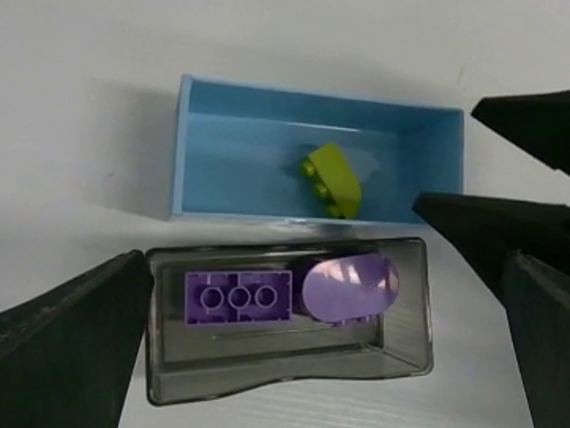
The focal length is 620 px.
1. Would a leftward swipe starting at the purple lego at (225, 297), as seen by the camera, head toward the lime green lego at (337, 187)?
no
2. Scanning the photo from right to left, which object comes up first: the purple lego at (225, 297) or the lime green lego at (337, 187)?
the lime green lego
